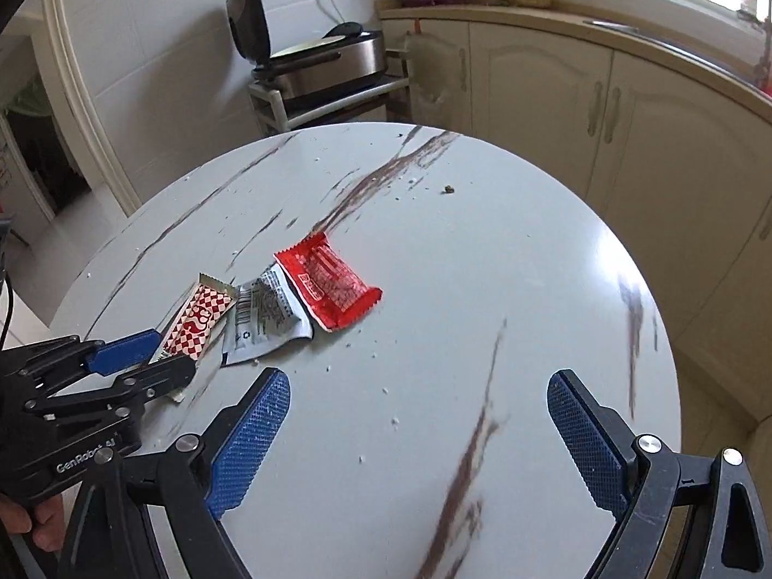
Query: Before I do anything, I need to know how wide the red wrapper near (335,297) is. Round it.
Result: 3 cm.
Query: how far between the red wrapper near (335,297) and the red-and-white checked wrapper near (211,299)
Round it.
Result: 9 cm.
